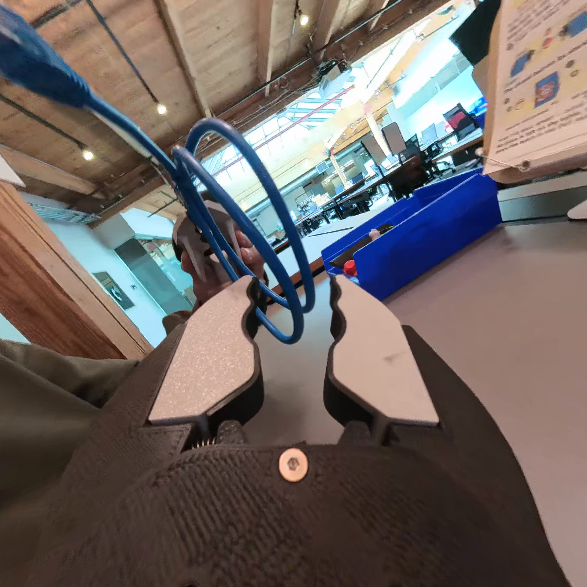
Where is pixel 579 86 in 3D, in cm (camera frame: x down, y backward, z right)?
(-21.0, -24.9, 28.9)

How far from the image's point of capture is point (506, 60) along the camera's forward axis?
1.026 feet

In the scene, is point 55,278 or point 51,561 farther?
point 55,278

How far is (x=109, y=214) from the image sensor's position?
4.789 meters

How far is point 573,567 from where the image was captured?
11.2 centimetres

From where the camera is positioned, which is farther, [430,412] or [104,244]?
[104,244]

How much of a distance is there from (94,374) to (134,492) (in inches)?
18.11

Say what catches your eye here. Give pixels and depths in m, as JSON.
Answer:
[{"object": "blue bin", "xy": [429, 228], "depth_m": 0.410}, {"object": "instruction board", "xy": [540, 79], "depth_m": 0.280}]

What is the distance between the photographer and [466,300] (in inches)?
12.28

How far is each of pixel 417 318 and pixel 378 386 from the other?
0.991ft

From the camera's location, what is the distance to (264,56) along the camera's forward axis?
387.5 centimetres

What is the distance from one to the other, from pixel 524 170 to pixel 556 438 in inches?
11.79

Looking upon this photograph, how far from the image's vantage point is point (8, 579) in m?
0.193

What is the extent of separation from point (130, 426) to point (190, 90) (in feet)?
17.071

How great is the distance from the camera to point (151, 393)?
68 mm

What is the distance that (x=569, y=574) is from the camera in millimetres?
112

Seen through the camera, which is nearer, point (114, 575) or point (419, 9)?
point (114, 575)

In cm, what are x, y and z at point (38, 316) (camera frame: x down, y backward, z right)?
(6.7, -70.1, -72.7)
